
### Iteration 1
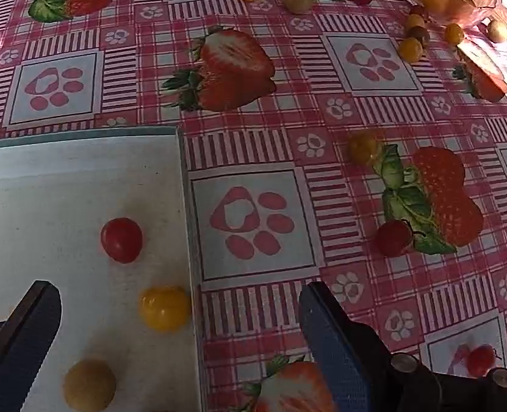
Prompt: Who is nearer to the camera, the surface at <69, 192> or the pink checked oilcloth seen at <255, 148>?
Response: the surface at <69, 192>

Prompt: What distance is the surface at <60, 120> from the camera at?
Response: 229 millimeters

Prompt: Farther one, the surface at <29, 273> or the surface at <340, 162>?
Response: the surface at <340, 162>


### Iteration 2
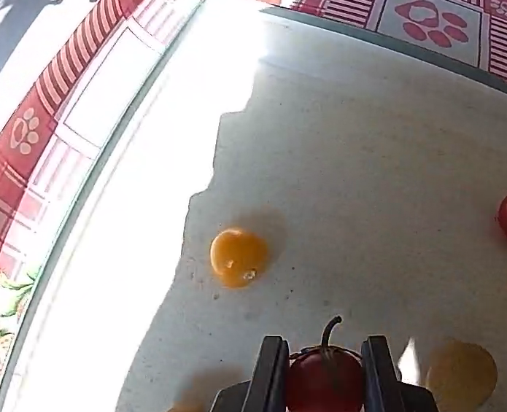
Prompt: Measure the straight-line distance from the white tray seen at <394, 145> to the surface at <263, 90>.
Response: 69 millimeters


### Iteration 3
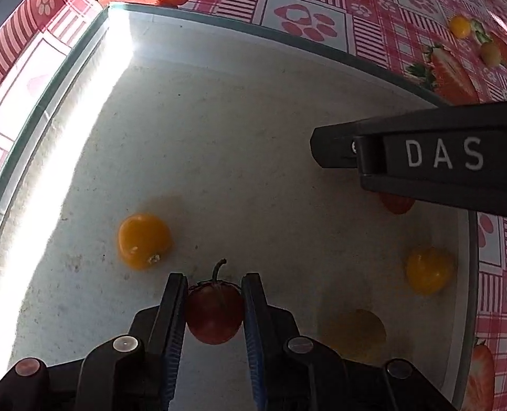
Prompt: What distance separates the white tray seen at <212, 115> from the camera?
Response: 160 millimeters

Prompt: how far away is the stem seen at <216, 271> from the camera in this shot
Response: 132 millimeters

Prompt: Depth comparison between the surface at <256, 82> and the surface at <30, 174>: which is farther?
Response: the surface at <256, 82>


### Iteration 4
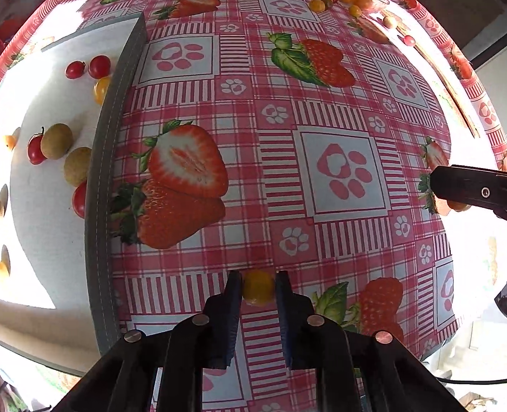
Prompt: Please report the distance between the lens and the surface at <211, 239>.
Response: 132 millimeters

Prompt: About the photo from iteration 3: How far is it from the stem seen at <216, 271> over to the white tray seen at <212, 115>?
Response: 79 millimeters

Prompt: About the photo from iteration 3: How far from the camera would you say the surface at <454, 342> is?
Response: 118 millimeters

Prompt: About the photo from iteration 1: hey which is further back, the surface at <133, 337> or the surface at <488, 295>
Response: the surface at <488, 295>

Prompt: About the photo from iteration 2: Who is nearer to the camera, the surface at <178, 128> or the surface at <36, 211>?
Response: the surface at <36, 211>

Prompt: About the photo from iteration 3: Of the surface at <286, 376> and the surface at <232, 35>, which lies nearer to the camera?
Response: the surface at <286, 376>

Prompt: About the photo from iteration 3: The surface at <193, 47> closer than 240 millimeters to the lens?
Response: yes

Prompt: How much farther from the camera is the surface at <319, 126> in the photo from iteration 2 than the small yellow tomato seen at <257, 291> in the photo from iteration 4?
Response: 92 millimeters

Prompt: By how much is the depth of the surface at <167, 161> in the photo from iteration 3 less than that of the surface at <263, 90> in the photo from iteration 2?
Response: 70 millimeters

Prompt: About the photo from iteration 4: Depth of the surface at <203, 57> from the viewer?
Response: 163 millimeters

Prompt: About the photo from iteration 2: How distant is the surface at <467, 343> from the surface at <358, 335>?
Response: 42 millimeters

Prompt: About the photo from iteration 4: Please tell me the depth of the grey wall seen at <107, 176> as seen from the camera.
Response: 119 millimeters

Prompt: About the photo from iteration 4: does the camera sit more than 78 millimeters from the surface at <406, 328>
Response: yes

